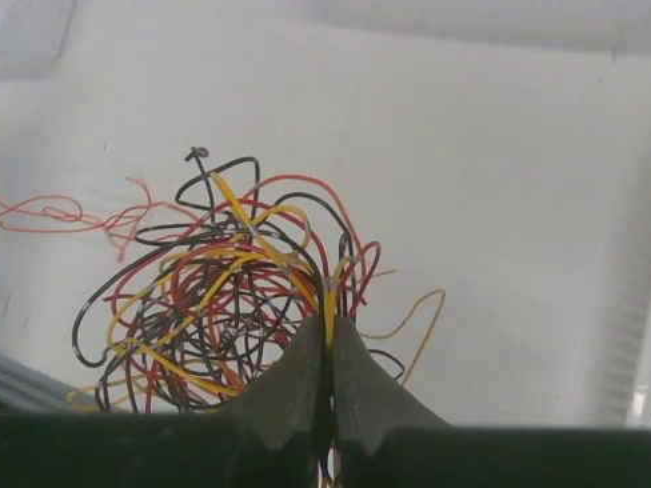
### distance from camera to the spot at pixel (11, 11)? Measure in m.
Roughly 0.579 metres.

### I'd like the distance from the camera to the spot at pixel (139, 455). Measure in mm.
About 32 millimetres from the camera.

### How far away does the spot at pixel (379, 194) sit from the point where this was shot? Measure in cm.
I'd say 47.4 centimetres.

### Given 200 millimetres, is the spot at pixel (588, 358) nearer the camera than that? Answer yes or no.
No.

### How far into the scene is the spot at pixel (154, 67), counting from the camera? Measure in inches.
Around 24.1 inches.

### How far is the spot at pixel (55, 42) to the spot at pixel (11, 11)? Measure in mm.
Somewhere around 79 millimetres.

